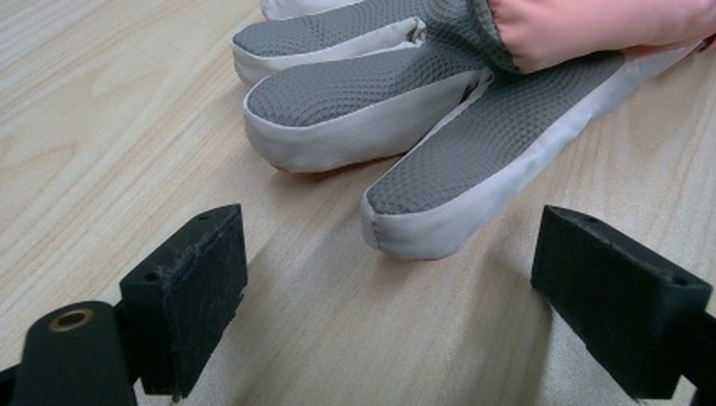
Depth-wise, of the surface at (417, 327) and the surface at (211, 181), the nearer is the surface at (417, 327).
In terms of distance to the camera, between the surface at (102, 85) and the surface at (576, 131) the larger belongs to the surface at (102, 85).
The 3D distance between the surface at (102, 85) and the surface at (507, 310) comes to 16 cm.
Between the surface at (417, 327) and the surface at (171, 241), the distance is 6 cm.
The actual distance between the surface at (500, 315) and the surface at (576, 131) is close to 5 cm.
